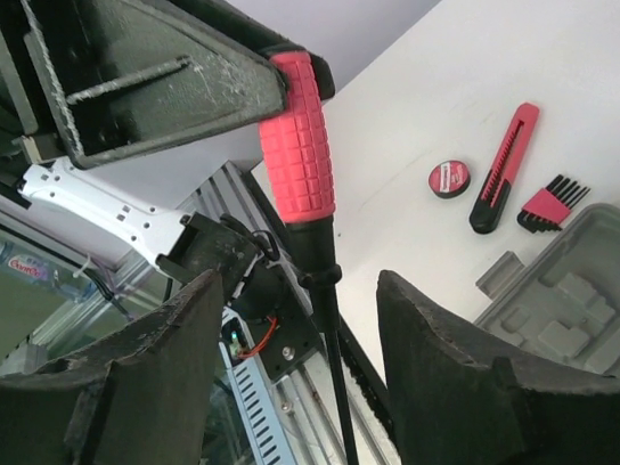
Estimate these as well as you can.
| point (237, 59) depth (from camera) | 12.9 cm. |
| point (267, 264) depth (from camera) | 56.2 cm. |
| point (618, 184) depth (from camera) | 38.8 cm. |
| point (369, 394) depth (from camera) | 41.3 cm. |
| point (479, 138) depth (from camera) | 49.5 cm. |
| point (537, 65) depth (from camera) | 50.5 cm. |
